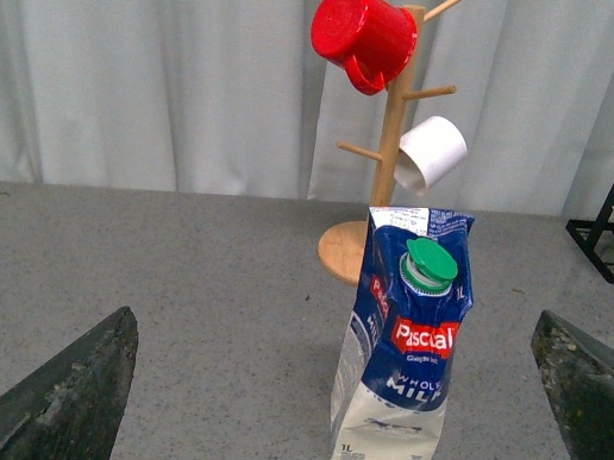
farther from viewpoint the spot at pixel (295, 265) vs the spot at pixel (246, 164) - The spot at pixel (246, 164).
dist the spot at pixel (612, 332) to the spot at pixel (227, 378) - 415 mm.
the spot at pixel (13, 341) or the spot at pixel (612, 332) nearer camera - The spot at pixel (13, 341).
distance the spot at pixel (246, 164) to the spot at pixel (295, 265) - 192 mm.
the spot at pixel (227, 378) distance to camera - 423 mm.
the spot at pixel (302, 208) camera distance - 694 mm.
